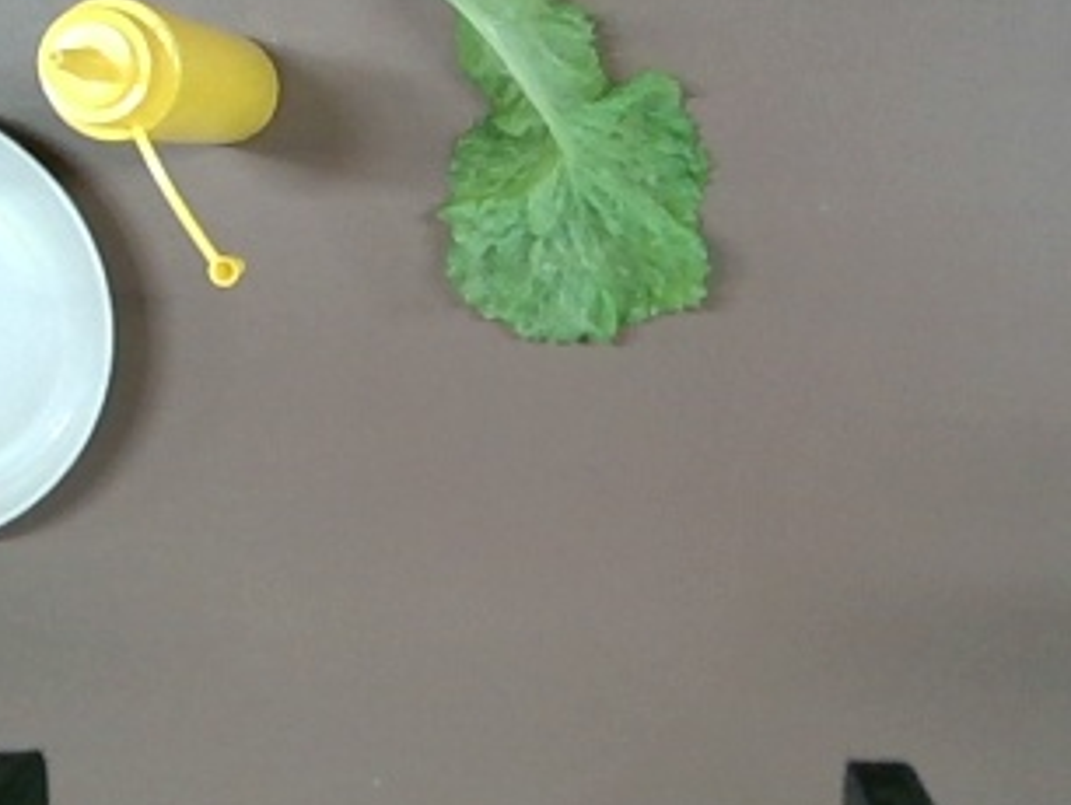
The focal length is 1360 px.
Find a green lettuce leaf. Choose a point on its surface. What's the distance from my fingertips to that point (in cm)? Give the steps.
Where the fingertips would meet: at (458, 792), depth ~ 16.4 cm
Green lettuce leaf: at (575, 187), depth ~ 55.8 cm
Forward = object depth - fingertip depth = 55.8 - 16.4 = 39.4 cm
Right of the fingertips ~ 2.2 cm
Down from the fingertips ~ -10.6 cm
Straight-line distance = sqrt(forward**2 + right**2 + down**2) = sqrt(39.4**2 + 2.2**2 + (-10.6)**2) = 40.9 cm
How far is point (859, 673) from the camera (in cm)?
59.3
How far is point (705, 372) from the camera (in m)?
0.58
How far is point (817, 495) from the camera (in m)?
0.59
